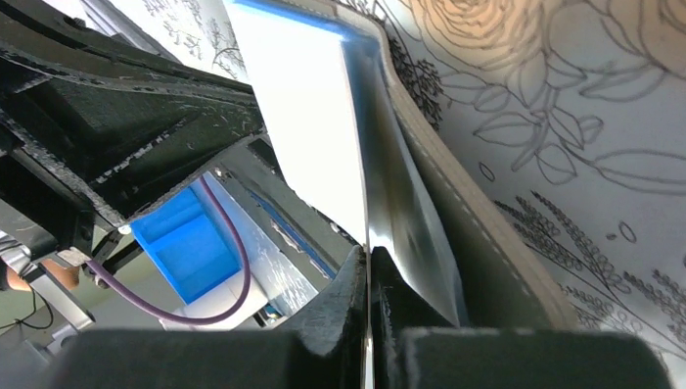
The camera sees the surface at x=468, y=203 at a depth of 10.1 centimeters.
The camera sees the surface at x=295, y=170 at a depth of 18.8 centimeters.
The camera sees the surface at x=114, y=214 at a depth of 17.4 centimeters.
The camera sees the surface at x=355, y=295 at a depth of 9.6 centimeters.
